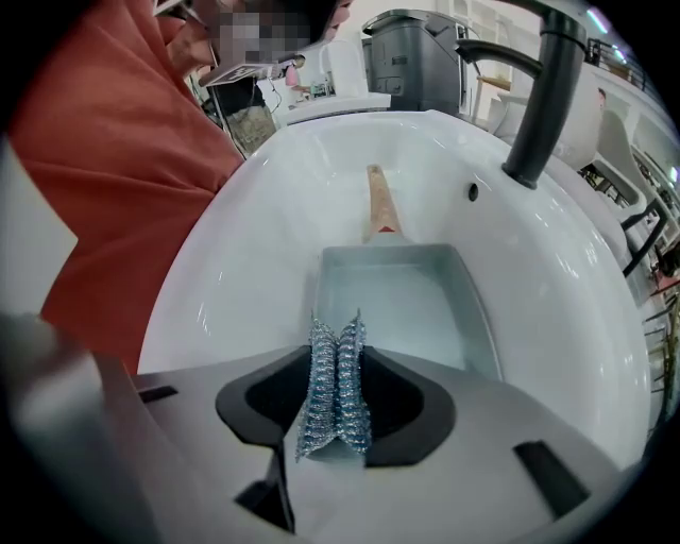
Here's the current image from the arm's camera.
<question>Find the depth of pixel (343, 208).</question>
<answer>26.7 centimetres</answer>
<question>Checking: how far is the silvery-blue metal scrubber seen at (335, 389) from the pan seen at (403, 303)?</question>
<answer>12.6 centimetres</answer>
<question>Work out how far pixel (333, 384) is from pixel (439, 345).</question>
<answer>12.8 centimetres</answer>
